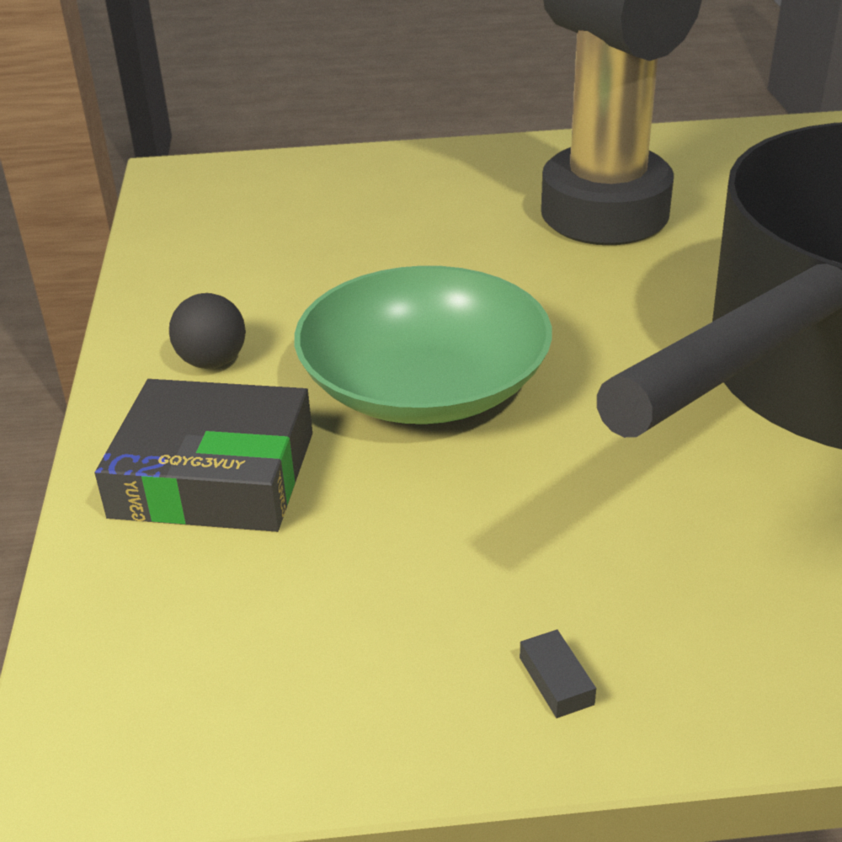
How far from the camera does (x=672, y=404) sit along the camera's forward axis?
39.2cm

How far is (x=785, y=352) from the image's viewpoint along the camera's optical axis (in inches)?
21.21

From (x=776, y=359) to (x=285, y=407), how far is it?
0.232m

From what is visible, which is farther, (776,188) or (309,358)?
(776,188)

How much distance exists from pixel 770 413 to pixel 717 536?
91 millimetres

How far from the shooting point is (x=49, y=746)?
426 millimetres

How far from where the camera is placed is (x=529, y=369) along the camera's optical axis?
55.1 centimetres

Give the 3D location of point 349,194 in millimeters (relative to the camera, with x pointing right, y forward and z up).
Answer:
(-48, 775, 152)

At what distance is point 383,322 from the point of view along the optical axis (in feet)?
2.056

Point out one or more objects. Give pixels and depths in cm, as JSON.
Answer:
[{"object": "box", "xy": [207, 455], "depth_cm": 51.2}, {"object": "bowl", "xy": [423, 343], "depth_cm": 62.3}]

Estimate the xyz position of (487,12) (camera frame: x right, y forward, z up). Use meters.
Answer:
(0.224, 3.867, 1.366)

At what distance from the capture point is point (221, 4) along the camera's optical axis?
4.011 metres

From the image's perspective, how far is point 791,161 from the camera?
0.616m

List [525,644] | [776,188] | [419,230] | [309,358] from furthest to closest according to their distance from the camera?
[419,230]
[776,188]
[309,358]
[525,644]

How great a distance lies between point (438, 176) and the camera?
2.599 ft

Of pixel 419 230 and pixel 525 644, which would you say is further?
pixel 419 230

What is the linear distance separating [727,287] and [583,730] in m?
0.248

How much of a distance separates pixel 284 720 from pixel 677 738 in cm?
14.5
